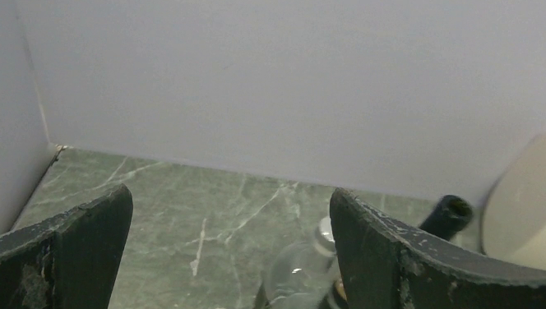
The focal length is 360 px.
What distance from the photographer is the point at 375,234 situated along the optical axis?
10.3 centimetres

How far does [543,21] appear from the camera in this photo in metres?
0.517

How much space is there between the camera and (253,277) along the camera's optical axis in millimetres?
537

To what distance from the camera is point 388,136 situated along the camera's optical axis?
645mm

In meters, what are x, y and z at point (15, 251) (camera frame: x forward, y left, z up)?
(0.071, 0.055, -0.021)

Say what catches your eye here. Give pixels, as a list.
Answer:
- clear bottle (299, 280)

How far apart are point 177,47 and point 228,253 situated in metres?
0.330

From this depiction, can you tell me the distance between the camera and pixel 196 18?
1.649 ft

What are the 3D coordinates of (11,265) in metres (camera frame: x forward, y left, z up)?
(0.066, 0.052, -0.022)

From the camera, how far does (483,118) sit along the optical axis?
62.2 centimetres

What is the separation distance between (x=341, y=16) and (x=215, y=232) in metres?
0.382

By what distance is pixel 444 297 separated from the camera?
0.231 feet

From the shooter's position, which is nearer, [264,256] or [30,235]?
[30,235]

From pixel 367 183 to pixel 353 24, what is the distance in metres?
0.326

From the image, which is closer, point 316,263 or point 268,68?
point 316,263

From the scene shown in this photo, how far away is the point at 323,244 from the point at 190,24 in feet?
1.196

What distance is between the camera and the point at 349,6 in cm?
49.9

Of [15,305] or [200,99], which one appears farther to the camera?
[200,99]
